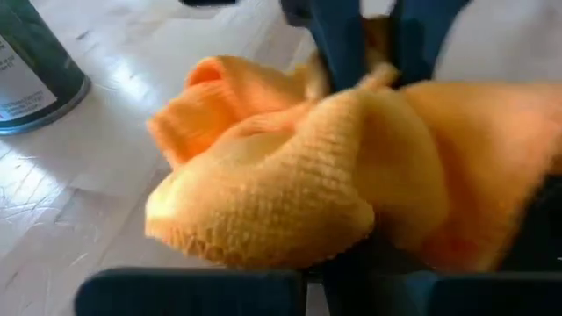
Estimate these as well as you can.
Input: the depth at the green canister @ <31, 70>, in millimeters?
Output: 165 mm.
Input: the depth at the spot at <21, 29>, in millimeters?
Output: 156 mm.
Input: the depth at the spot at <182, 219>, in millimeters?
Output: 69 mm.
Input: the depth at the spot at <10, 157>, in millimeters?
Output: 164 mm.
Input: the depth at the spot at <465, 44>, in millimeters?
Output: 185 mm.
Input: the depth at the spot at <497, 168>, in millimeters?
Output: 78 mm.
